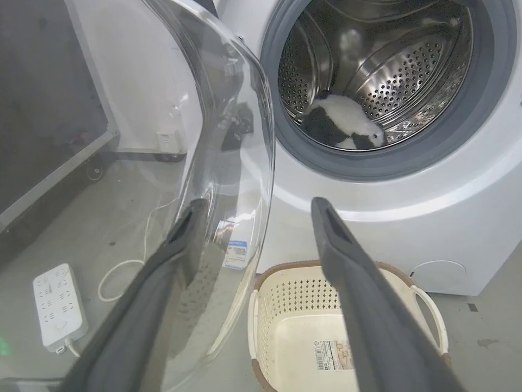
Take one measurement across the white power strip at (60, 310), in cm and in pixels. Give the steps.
Actual size: about 11.1 cm
Edge pixels: (38, 315), (83, 307)
Apparent size = sqrt((83 - 38)^2 + (315 - 307)^2) = 46 px
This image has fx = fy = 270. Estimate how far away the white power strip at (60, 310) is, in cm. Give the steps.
Distance = focal length * actual size / apparent size = 270 * 11.1 / 46 = 65.2 cm
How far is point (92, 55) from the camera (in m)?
0.994
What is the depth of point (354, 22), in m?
0.636
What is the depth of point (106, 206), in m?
1.006
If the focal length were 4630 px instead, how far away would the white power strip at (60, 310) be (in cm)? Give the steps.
Distance = focal length * actual size / apparent size = 4630 * 11.1 / 46 = 1117.2 cm
